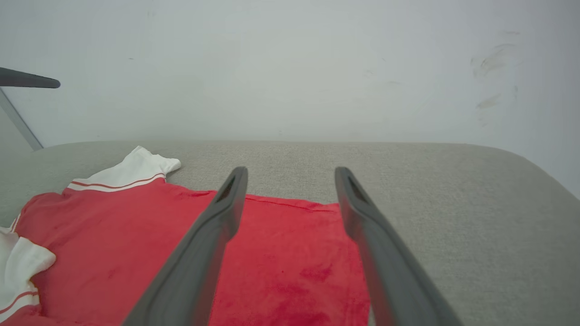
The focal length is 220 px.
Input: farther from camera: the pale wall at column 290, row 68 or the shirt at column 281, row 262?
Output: the pale wall
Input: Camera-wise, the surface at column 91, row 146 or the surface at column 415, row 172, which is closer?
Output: The surface at column 415, row 172 is the nearer one.
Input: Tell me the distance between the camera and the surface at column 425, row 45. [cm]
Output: The surface at column 425, row 45 sits about 43.7 cm away.
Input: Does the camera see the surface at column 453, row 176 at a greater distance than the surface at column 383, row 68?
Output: no
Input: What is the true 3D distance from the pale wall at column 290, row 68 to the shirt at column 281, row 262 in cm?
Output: 43.3 cm
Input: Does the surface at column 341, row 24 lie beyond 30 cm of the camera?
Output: yes
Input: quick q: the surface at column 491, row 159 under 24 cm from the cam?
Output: no
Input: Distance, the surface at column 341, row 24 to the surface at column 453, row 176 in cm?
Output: 35.5 cm
